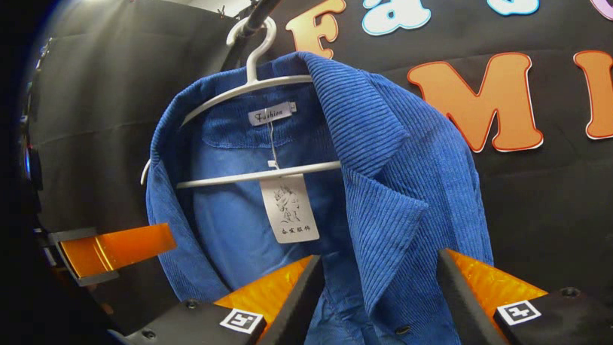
distance from camera to the surface at x=179, y=96	0.231 meters
est. distance the surface at x=533, y=20 to the surface at x=179, y=96	0.880 meters
the surface at x=289, y=278 observed depth	0.123 meters
depth at the surface at x=424, y=264	0.215 meters
camera depth of the surface at x=533, y=20	0.324 meters
